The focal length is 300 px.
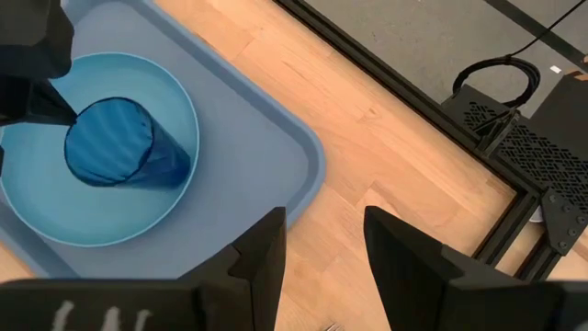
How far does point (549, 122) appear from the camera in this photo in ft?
4.111

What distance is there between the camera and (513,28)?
1375 millimetres

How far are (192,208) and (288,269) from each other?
14.8 cm

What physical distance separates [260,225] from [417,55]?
148.4 cm

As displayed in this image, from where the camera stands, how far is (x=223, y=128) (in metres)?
0.409

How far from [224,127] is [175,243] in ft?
0.544

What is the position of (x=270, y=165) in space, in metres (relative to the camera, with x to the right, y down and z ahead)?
(-0.034, -0.002, 0.401)

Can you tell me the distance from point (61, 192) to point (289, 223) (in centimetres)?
30.0

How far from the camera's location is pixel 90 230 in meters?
0.368

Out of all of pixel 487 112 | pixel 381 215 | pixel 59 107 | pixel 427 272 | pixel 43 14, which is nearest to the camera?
pixel 427 272

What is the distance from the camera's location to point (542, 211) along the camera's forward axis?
1.200 feet

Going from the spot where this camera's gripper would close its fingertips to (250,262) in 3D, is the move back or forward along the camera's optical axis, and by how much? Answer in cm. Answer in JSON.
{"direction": "back", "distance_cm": 4.5}

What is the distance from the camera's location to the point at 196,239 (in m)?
0.382

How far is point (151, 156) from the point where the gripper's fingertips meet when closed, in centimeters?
23.3

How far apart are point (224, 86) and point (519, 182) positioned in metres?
0.413

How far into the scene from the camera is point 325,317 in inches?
14.45

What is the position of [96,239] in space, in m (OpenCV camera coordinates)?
(-0.244, 0.088, 0.360)

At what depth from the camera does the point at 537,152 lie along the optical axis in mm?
680

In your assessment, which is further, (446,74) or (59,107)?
(446,74)

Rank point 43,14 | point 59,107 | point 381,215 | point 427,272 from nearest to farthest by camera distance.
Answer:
point 427,272 < point 381,215 < point 43,14 < point 59,107

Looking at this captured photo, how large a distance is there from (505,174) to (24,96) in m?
0.503

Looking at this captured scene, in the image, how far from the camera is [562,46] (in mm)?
1354

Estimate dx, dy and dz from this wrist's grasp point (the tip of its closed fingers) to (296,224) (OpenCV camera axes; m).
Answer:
(-0.010, 0.056, 0.279)

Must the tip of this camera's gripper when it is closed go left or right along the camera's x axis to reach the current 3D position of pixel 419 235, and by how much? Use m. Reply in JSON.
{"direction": "right", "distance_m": 0.023}

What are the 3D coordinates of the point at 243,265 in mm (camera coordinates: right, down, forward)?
(-11, 21, 63)

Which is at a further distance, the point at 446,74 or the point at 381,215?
the point at 446,74
